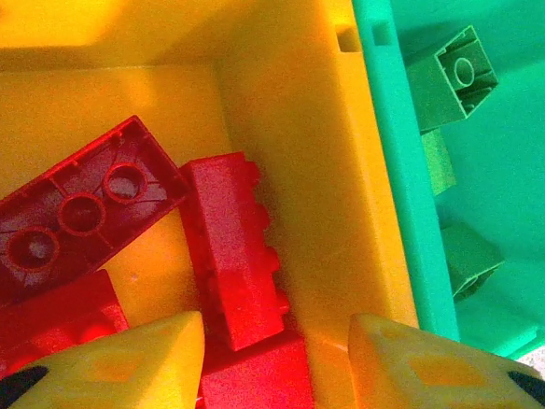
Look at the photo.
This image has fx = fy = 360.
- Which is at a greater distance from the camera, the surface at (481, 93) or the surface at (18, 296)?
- the surface at (481, 93)
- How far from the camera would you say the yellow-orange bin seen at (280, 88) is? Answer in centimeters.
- ~10.9 cm
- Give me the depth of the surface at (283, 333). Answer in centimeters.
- ~13.0 cm
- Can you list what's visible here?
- Red bricks, green bricks, two bins, gripper fingers
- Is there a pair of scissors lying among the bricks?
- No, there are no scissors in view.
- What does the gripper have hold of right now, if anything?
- Nothing that can be seen
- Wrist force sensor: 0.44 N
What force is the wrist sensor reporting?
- 0.44 N
